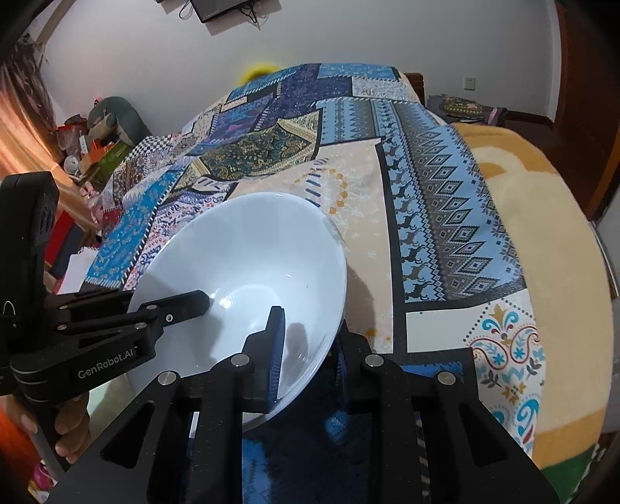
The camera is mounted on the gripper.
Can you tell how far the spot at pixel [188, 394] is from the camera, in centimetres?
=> 6.3 cm
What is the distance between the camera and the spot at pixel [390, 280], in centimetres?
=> 14.9 cm
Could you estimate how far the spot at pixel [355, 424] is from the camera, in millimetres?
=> 99 mm
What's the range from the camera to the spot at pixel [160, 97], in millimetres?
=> 1090 mm
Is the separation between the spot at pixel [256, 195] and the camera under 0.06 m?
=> no
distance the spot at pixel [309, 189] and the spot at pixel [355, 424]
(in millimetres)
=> 186 mm
